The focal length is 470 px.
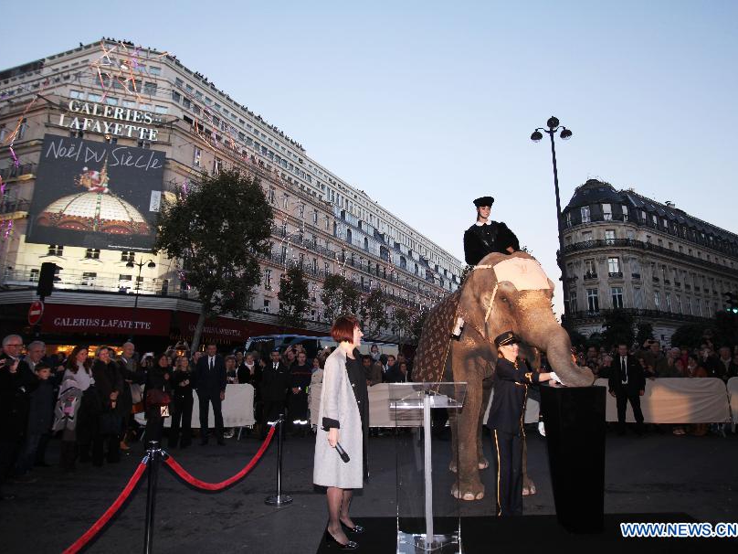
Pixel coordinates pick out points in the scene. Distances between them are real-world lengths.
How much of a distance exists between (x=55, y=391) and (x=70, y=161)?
25981 mm

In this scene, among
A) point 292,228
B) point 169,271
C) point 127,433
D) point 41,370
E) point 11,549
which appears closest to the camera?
point 11,549

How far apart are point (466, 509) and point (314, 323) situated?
3467 centimetres

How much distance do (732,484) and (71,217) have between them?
31683 millimetres

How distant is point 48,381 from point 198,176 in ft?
89.7

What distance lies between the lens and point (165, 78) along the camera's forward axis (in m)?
34.3

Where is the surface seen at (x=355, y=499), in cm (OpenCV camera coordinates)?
(-16, 263, 550)

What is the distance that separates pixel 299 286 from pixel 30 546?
29.6 m

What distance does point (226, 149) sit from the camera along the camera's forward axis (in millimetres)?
35863

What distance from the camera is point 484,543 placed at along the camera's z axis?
349cm

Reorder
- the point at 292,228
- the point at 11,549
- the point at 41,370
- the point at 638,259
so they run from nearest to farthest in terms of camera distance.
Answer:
1. the point at 11,549
2. the point at 41,370
3. the point at 292,228
4. the point at 638,259

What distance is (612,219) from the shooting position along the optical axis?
53.5m

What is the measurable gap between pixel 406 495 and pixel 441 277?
76.7 meters

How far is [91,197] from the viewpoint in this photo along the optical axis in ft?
91.5

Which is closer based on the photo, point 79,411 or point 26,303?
point 79,411

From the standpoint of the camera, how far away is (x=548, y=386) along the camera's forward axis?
13.1ft

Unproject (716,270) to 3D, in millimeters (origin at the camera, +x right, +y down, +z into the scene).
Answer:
(44621, -875, 61518)

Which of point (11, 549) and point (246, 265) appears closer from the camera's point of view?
point (11, 549)

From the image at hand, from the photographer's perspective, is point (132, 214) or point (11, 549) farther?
point (132, 214)

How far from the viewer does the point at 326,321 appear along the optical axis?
40116mm

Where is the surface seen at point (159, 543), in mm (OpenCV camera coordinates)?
(-1870, 2373, 4095)

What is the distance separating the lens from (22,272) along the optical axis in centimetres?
2739

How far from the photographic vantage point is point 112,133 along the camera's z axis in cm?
3015
